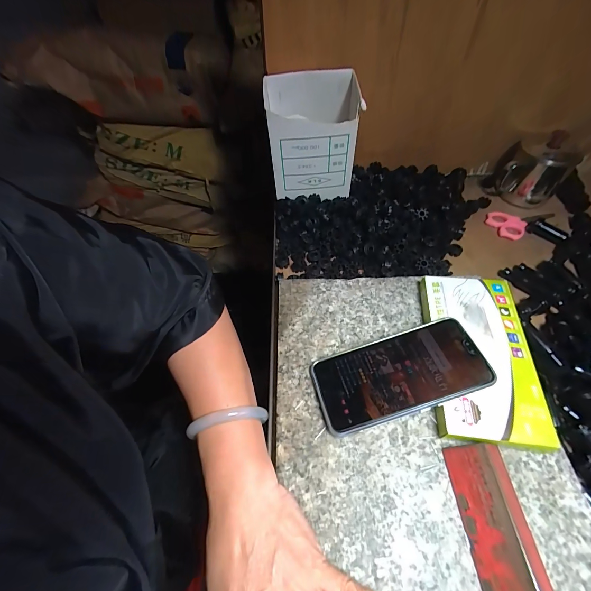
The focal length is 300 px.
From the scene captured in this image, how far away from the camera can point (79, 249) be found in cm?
21.2

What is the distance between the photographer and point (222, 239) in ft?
4.141

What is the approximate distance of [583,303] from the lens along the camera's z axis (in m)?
0.363

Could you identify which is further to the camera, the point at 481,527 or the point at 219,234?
the point at 219,234

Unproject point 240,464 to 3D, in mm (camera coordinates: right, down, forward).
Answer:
(-43, 132, 234)

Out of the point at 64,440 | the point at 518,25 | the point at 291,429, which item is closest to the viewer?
the point at 64,440

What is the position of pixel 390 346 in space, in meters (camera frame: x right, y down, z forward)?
(0.097, 0.052, 0.305)

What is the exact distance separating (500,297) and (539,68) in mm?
334

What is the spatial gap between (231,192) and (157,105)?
1.070 ft

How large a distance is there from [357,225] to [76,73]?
2.660 feet

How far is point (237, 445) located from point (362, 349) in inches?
5.93

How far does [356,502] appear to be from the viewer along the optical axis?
9.82 inches

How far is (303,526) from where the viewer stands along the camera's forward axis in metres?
0.227

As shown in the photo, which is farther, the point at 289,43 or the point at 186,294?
the point at 289,43

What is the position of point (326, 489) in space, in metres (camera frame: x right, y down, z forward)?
(0.027, 0.164, 0.255)

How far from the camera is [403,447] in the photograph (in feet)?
0.895

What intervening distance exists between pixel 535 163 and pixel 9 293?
63.3cm

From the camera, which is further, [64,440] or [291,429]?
[291,429]

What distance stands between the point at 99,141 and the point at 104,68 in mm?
239

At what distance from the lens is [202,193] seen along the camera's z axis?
1.022 meters

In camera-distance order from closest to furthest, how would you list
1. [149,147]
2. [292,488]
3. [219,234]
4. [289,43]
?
1. [292,488]
2. [289,43]
3. [149,147]
4. [219,234]

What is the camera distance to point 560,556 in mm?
229

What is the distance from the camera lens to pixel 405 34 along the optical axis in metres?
0.373
